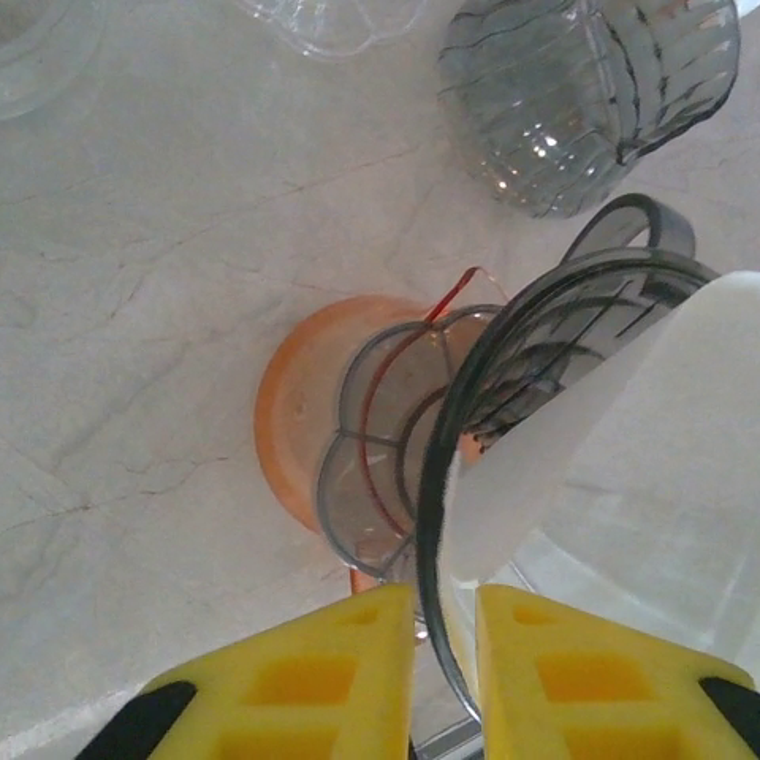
What's the forward offset of the orange cup located at 300,428 from the fingertips along the tool axis (centimeters)?
15.0

Is the orange cup located at 300,428 right of the gripper or left of it?
left

